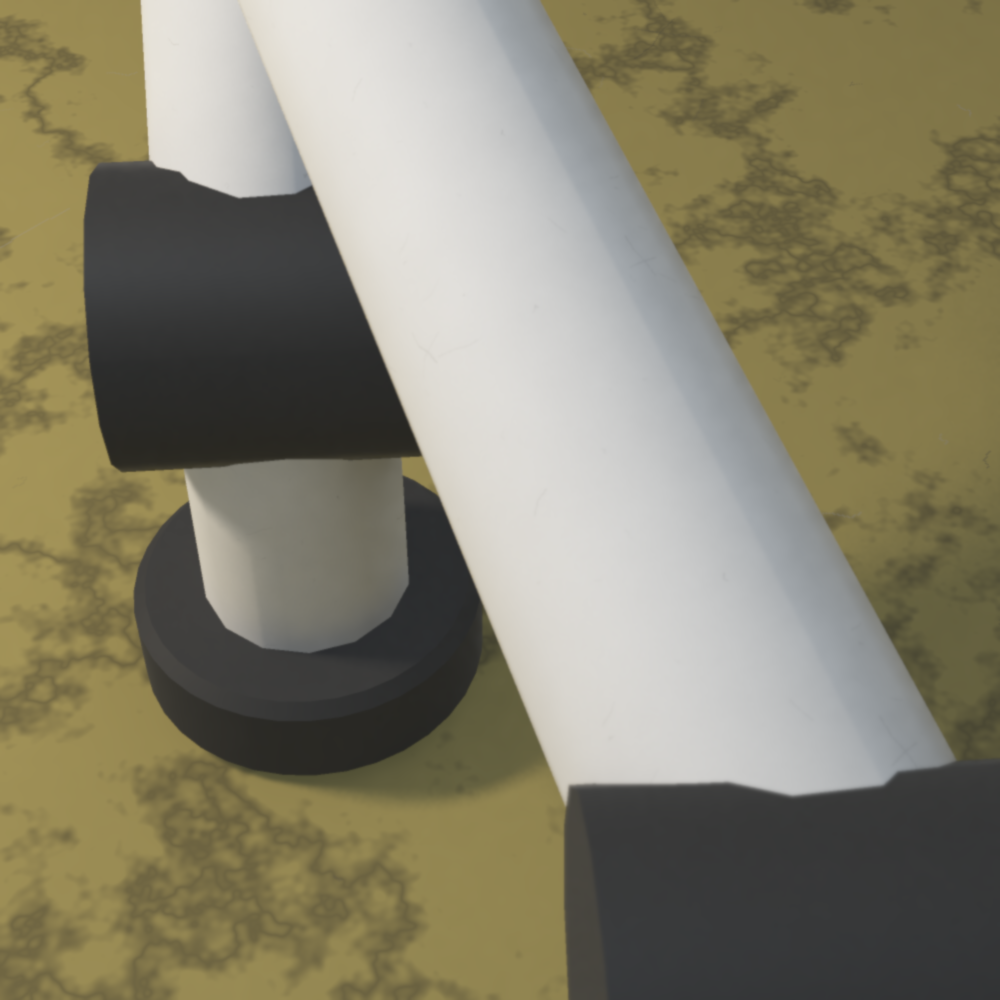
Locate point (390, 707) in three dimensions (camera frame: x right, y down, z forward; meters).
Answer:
(-0.032, 0.061, 0.560)

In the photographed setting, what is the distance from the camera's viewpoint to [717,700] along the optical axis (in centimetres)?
29.9

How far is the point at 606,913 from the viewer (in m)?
0.267

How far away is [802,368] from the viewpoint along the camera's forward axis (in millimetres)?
702

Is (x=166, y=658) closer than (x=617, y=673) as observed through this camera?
No

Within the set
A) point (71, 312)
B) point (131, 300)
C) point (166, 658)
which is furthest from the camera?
point (71, 312)

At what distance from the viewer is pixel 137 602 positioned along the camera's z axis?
1.910 feet

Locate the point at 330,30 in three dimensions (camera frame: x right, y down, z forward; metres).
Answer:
(-0.036, -0.099, 0.400)

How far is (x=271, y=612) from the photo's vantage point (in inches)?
21.79

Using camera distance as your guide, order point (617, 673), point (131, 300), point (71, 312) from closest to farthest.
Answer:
point (617, 673), point (131, 300), point (71, 312)

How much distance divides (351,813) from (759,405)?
258mm

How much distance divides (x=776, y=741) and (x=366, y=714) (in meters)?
0.277

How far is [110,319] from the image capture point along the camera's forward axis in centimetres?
46.8

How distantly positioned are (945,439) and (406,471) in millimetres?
191

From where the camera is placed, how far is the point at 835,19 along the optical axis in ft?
2.828

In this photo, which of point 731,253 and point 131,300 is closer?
point 131,300

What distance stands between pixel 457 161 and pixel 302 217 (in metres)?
0.113

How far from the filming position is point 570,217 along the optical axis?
1.177 ft

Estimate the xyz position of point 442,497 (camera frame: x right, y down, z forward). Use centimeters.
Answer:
(-1.1, 0.0, 35.9)

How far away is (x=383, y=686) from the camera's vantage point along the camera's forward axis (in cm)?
55.7

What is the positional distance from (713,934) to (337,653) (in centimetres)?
31.1

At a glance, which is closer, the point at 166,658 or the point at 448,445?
the point at 448,445

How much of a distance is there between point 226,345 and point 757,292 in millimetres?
312
